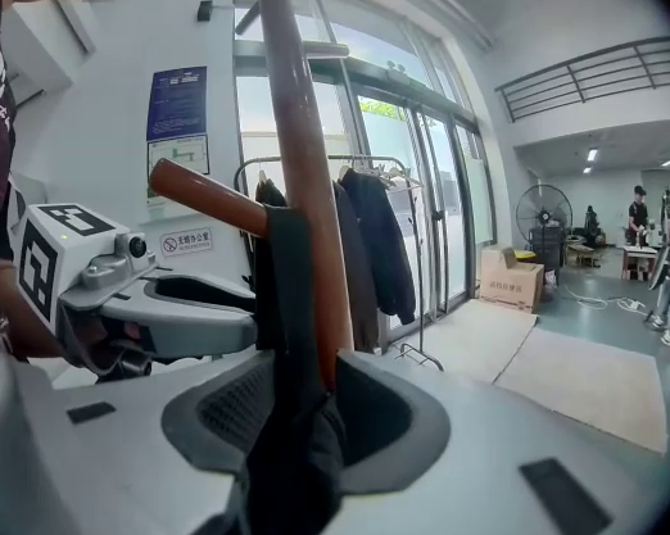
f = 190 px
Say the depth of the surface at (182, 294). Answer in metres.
approximately 0.131 metres
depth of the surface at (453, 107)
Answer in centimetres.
approximately 206.3 centimetres
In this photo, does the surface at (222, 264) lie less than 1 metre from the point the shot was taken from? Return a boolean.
true
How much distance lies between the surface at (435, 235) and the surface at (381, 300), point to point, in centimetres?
approximately 142.0 centimetres
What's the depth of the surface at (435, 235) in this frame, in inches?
approximately 75.6 inches
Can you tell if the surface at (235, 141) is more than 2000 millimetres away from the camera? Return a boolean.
false
